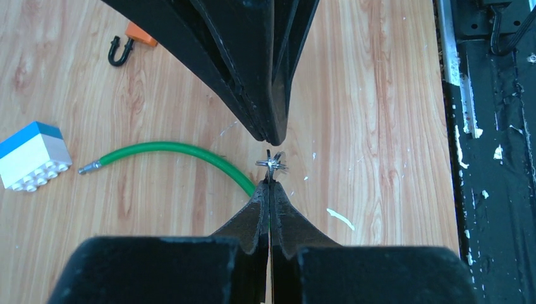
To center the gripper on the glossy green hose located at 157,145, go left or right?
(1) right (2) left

(2) left

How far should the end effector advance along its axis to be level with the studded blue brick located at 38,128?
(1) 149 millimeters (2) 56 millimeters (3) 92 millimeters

(1) 149 millimeters

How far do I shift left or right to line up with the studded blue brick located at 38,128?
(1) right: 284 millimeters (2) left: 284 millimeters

(2) left: 284 millimeters

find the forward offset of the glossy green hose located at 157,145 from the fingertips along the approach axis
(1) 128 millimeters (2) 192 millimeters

(1) 128 millimeters

